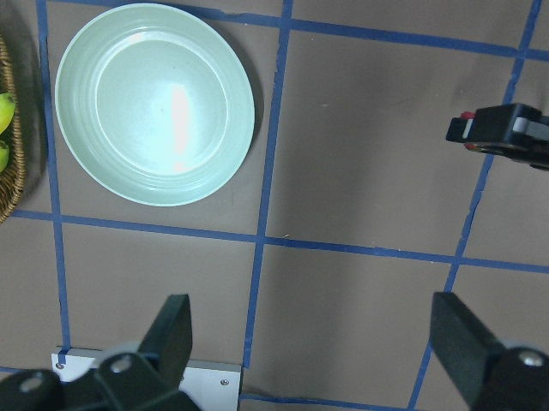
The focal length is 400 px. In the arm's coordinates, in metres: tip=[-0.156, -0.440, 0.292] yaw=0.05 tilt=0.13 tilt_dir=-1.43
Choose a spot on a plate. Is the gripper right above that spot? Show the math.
Plate: at (155, 100)
Going straight down, the gripper lands at: (294, 150)
Gap right in the picture: about -0.142 m
Gap up in the picture: about 0.056 m
Picture right, in the arm's axes = (cos(yaw), sin(yaw)) = (cos(0.05), sin(0.05)) = (0.999, 0.050)
Picture up, in the arm's axes = (-sin(yaw), cos(yaw)) = (-0.050, 0.999)
Move = gap right * picture right + gap up * picture up = -0.142 * (0.999, 0.050) + 0.056 * (-0.050, 0.999) = (-0.145, 0.049) m
New position = tip + move = (-0.156, -0.440) + (-0.145, 0.049) = (-0.301, -0.391) m
Distance to move = sqrt((-0.145)^2 + 0.049^2) = 0.153 m
Lined up (within 0.02 m)? 0.153 >= 0.02, so no
